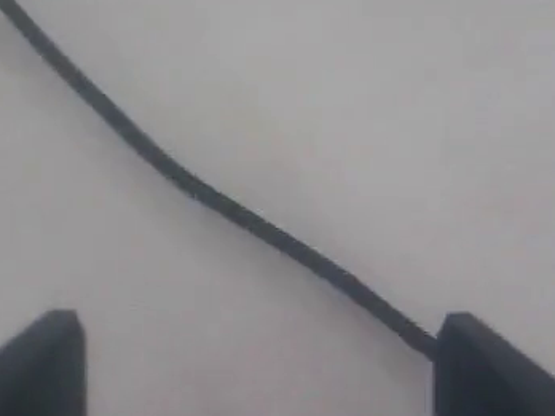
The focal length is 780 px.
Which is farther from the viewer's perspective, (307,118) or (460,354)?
(307,118)

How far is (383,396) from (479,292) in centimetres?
5.5

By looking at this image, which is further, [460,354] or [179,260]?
[179,260]

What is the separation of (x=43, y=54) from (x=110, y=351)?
11.9 cm

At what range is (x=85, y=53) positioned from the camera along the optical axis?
30.6 centimetres

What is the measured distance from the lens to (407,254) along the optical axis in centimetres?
30.0

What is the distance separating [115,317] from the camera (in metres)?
0.273

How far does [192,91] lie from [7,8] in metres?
0.080

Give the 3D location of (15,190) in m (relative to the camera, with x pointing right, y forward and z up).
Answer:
(-0.095, 0.283, 0.006)

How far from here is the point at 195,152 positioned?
0.299 meters

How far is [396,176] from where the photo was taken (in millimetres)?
310

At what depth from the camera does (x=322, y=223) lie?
0.980 ft

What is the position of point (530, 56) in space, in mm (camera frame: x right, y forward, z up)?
(109, 340, 66)

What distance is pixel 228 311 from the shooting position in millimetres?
281

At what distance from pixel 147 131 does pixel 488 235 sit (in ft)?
0.453

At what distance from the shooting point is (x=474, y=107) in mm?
326

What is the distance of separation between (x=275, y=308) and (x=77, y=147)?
0.095 meters

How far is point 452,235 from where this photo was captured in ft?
1.002

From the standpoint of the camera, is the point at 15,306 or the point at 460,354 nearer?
the point at 460,354

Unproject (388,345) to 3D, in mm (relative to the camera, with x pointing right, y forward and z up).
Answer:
(40, 287, -49)

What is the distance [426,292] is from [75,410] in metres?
0.199
